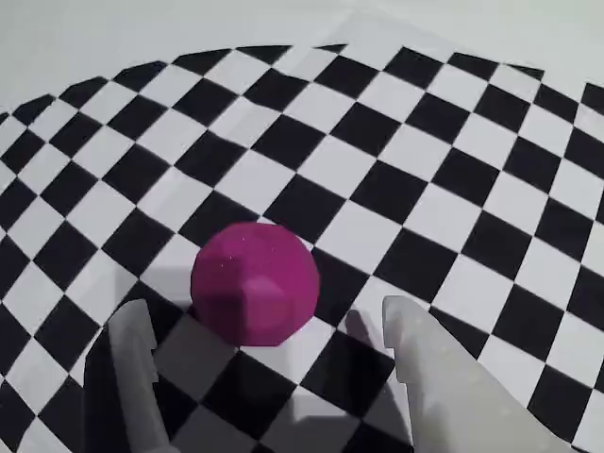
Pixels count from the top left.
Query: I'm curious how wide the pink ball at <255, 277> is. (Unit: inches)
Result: 1.3 in
